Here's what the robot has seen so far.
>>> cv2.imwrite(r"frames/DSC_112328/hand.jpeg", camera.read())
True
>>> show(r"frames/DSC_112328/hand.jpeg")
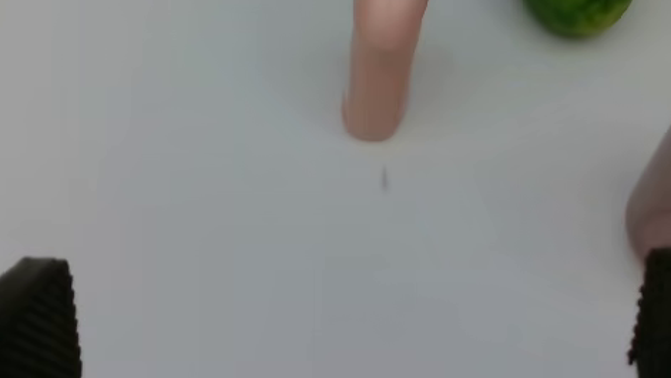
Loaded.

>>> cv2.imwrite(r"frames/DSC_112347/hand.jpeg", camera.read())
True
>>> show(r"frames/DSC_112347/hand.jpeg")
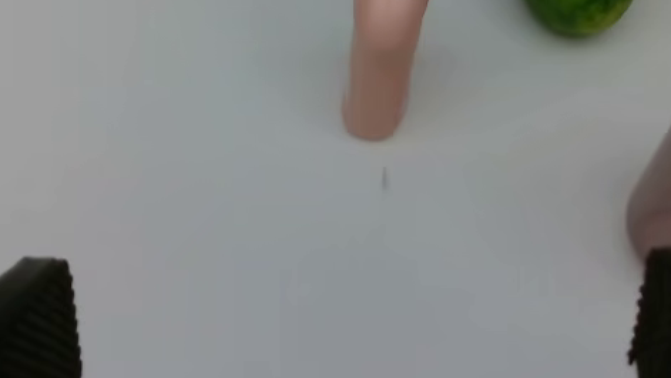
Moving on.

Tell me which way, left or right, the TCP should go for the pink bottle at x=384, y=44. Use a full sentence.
Relative to my fingers, the pink bottle at x=384, y=44 is on my right.

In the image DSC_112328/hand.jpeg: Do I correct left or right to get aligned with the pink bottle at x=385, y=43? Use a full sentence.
In the photo, the pink bottle at x=385, y=43 is found to the right of the gripper.

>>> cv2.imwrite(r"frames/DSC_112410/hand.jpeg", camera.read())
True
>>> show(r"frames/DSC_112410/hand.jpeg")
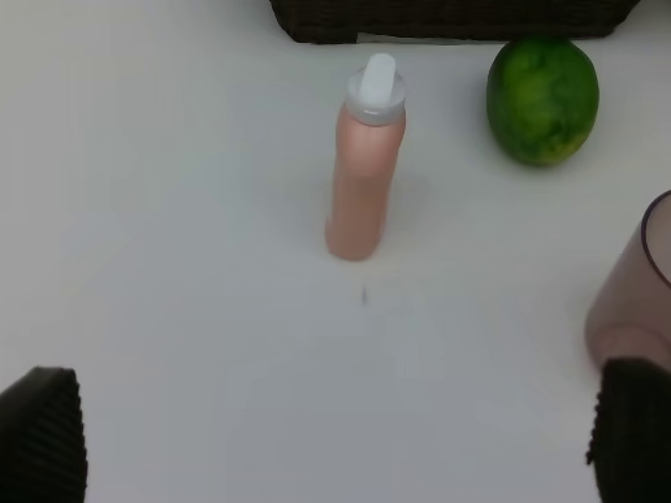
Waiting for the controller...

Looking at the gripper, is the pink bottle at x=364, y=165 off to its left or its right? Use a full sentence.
Aligning the TCP with the pink bottle at x=364, y=165 requires a shift to the right.

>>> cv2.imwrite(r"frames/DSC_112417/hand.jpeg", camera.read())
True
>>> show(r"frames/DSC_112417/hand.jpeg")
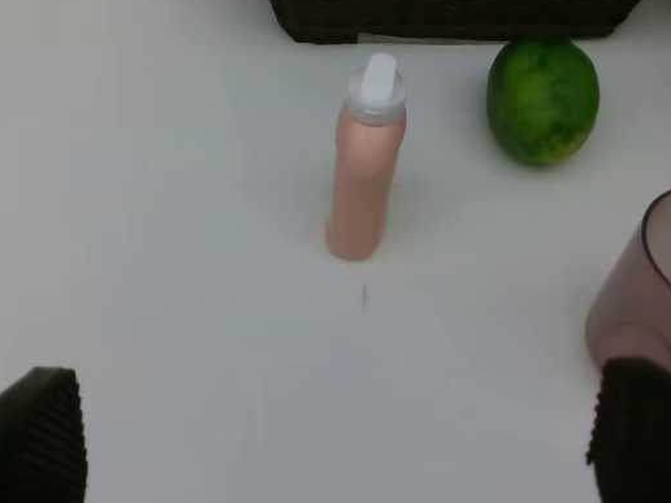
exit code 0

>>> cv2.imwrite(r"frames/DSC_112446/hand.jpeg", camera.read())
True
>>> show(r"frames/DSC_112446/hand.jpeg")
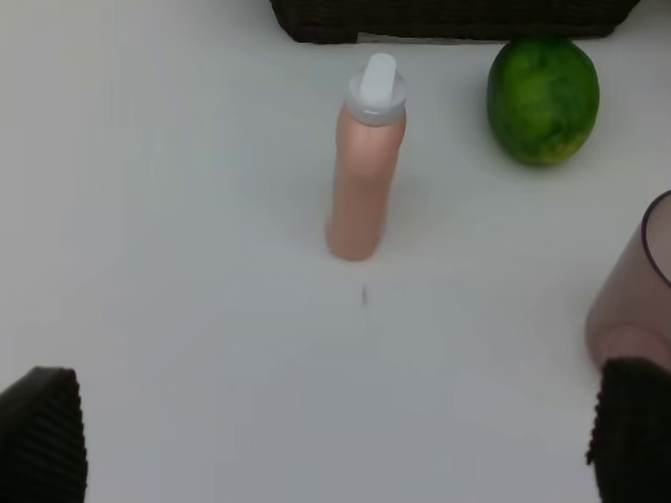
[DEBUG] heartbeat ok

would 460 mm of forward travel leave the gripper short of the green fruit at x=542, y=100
No.

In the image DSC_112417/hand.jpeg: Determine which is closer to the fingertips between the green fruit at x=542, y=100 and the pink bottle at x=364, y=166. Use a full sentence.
Considering the green fruit at x=542, y=100 and the pink bottle at x=364, y=166, the one nearest the gripper tips turns out to be the pink bottle.

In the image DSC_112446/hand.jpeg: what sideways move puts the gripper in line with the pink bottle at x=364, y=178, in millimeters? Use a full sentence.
The off-center distance of the pink bottle at x=364, y=178 from the gripper centerline is 21 mm to the right.

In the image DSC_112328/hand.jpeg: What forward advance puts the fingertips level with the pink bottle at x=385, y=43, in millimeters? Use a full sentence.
The pink bottle at x=385, y=43 lies ahead of the gripper tips, along the gripper axis, by 243 mm.

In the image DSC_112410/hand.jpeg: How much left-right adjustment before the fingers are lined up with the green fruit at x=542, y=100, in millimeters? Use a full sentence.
Lining my fingers up with the green fruit at x=542, y=100 takes a sideways move of 125 mm to the right.

